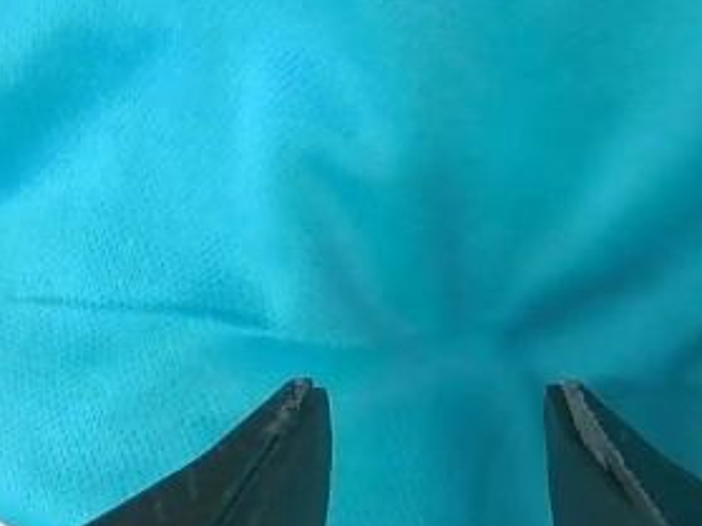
**Question:** Give the depth of the spot at pixel x=615, y=79 relative to the camera. Use centimetres. Leave out the unit.
**Answer:** 14.5

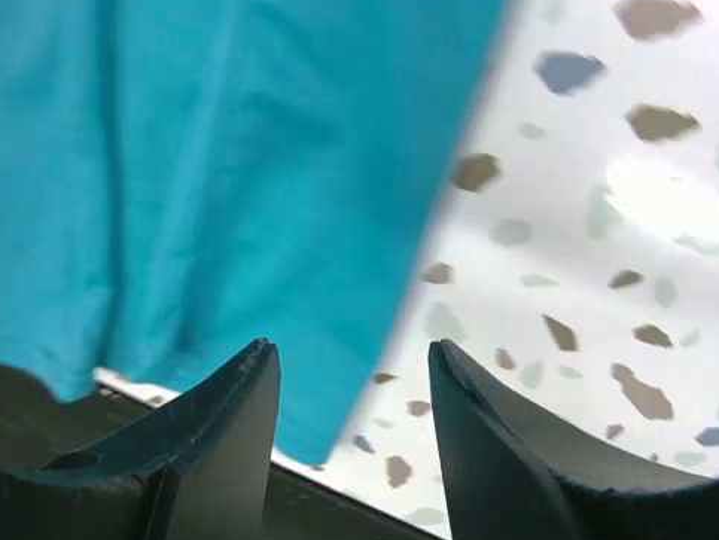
**Question:** Give the depth of the spot at pixel x=308, y=329 relative to the camera. Use centimetres. Leave out the unit.
**Answer:** 24.7

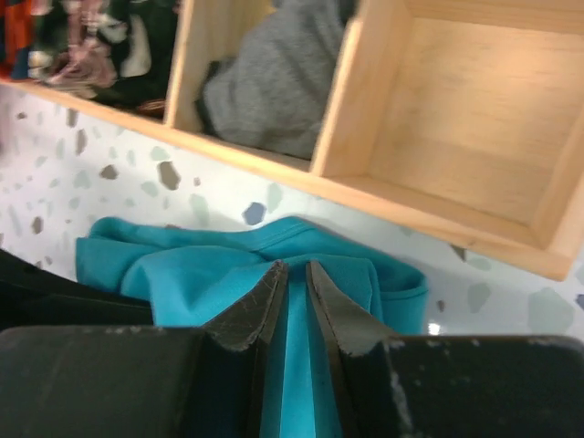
**Question:** Give the depth of the spot at pixel x=150, y=286 relative to the camera. Use centimetres. Leave out the unit.
**Answer:** 19.8

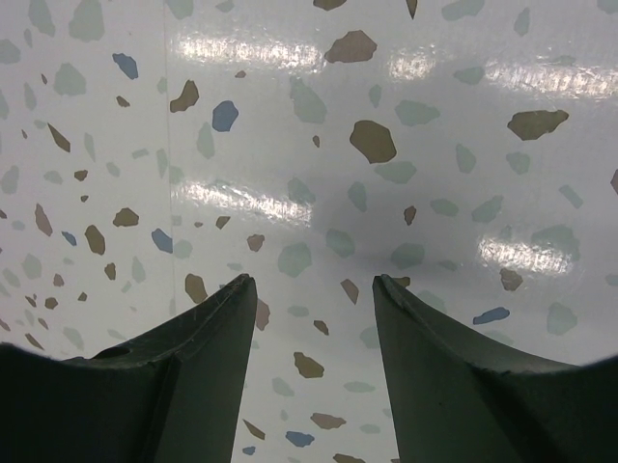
**Question:** Give the depth of the spot at pixel x=580, y=227 relative to the camera. Use centimetres. Leave out the unit.
**Answer:** 14.9

